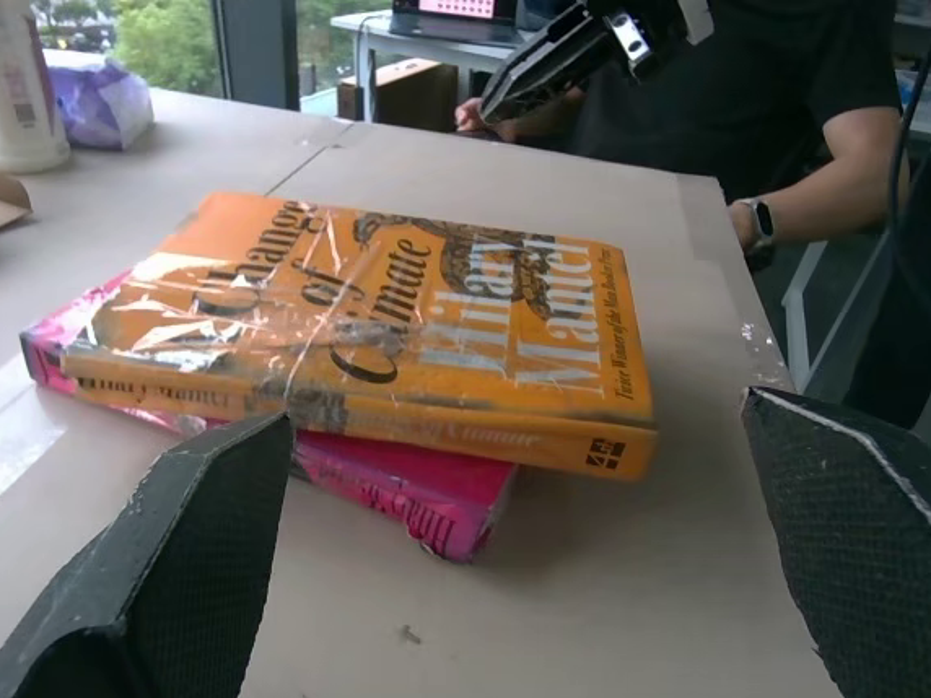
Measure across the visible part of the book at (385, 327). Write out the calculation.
Real span ≈ 21.9 cm
Edges: (119, 289), (645, 365)
Apparent span = √((645 − 119)² + (365 − 289)²) = 531 px
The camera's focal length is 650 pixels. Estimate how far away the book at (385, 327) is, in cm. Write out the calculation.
Depth = focal length × real span ÷ apparent span = 650 × 21.9 ÷ 531 = 26.8 cm
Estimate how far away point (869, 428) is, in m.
0.07
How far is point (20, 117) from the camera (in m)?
0.46
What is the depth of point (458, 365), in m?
0.24
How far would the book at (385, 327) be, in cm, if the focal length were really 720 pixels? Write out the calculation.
Depth = focal length × real span ÷ apparent span = 720 × 21.9 ÷ 531 = 29.7 cm
